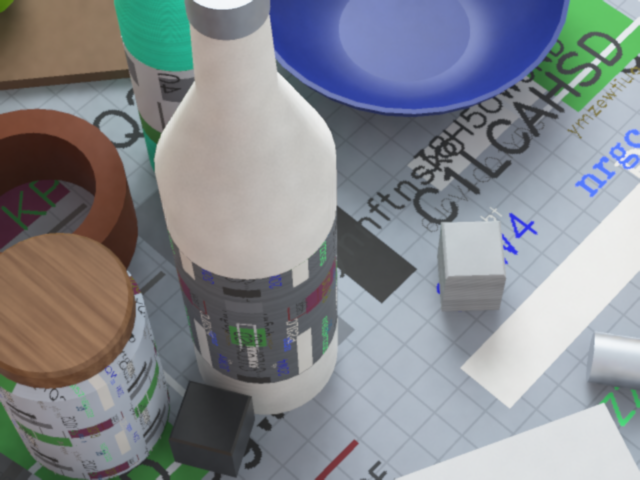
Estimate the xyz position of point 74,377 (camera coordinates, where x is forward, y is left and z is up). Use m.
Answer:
(0.587, 0.107, -0.060)

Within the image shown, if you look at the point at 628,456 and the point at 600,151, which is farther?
the point at 600,151

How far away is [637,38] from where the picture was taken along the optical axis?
0.828m

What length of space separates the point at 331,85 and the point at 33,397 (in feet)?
0.937

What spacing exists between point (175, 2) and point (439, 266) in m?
0.208

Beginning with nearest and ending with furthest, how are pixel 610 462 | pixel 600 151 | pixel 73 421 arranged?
pixel 73 421, pixel 610 462, pixel 600 151

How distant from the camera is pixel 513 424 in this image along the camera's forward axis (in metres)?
0.704

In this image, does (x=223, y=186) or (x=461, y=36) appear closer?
(x=223, y=186)

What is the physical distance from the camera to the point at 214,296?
0.601 meters

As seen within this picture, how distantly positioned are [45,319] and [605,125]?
1.203 ft

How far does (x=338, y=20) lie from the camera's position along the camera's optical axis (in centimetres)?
83.3

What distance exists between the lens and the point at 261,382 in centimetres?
67.3

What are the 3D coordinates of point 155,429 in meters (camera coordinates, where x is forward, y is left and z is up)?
(0.682, 0.083, -0.095)

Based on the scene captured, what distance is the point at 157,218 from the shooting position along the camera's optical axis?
30.29 inches

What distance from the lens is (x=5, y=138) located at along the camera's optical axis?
2.432 feet

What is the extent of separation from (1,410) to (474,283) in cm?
25.7

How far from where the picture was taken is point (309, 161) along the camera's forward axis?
21.42 inches
